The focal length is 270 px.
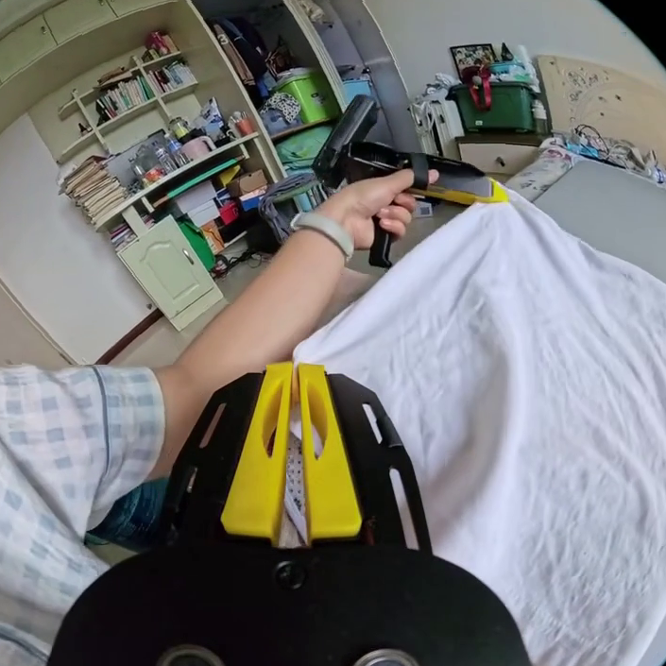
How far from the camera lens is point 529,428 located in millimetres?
147

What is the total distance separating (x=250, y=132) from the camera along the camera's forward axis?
163.7 cm

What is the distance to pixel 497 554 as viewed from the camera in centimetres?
10.4

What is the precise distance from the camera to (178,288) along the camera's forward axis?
169.9cm

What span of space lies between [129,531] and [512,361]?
2.882 ft

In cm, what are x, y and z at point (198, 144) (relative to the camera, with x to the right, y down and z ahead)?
(-87.2, -136.4, 148.5)

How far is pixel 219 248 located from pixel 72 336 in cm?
159.8

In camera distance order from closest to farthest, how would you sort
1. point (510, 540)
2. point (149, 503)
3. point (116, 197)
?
1. point (510, 540)
2. point (149, 503)
3. point (116, 197)

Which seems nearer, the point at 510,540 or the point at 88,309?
the point at 510,540

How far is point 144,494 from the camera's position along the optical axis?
0.511 m

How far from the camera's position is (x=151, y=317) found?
7.280ft

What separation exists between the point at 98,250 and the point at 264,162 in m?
1.535

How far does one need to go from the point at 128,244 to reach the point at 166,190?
48.4cm

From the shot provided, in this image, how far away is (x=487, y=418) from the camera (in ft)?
0.541

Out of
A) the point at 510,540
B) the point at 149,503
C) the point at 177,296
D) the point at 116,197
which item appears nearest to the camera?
the point at 510,540

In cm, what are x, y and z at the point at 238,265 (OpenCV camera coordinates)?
(-86.1, -64.2, 236.2)

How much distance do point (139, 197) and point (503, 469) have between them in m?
2.024

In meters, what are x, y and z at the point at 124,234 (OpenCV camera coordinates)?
(-1.364, -0.721, 1.401)

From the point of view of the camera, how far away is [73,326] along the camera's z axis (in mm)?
1666

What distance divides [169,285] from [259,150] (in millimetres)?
1207

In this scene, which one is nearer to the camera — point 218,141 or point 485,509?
point 485,509

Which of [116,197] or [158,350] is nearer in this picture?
[116,197]

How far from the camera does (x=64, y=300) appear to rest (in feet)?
5.072
